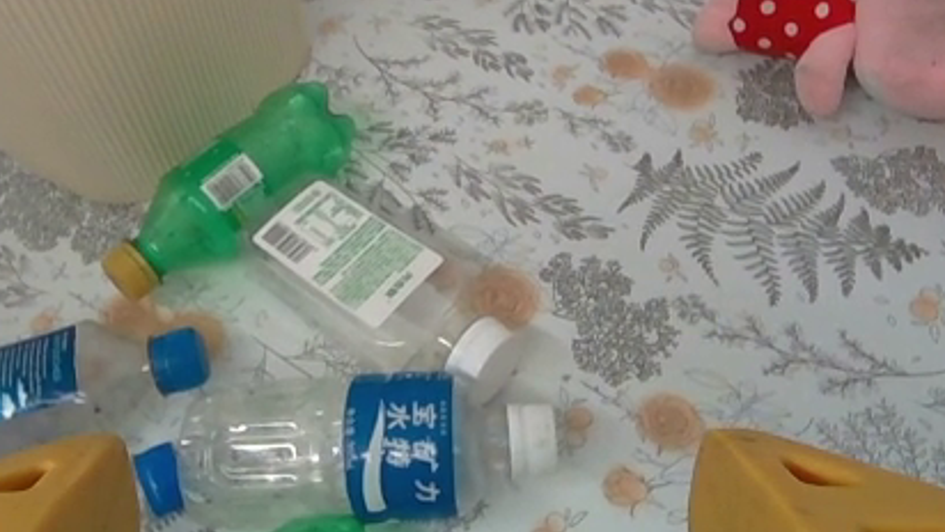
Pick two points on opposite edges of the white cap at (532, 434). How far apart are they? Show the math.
Actual span ≈ 2.9 cm
Opposite edges: (532, 404), (532, 475)
Span in the image = 475 − 404 = 71 px
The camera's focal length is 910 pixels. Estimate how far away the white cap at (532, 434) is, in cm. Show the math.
Distance from the camera = focal length × actual span / span in the image = 910 × 2.9 / 71 = 37.2 cm
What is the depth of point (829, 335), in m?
0.446
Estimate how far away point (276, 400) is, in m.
0.397
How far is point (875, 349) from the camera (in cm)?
43.7
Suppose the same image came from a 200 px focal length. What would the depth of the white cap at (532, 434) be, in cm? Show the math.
Distance from the camera = focal length × actual span / span in the image = 200 × 2.9 / 71 = 8.2 cm
